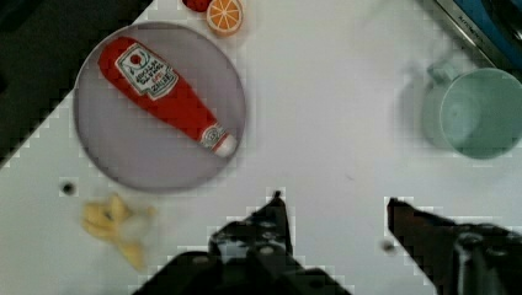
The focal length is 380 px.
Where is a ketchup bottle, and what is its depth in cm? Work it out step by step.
Pixel: (134, 69)
Endpoints: (155, 115), (185, 80)
Size in pixels = √((185 − 155)² + (115 − 80)²) = 46 px
Physical size ≈ 6.2 cm
Distance = focal length × physical size ÷ size in pixels = 380 × 6.2 ÷ 46 = 51.2 cm
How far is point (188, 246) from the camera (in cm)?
56.3
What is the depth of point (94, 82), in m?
0.54
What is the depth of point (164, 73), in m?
0.51
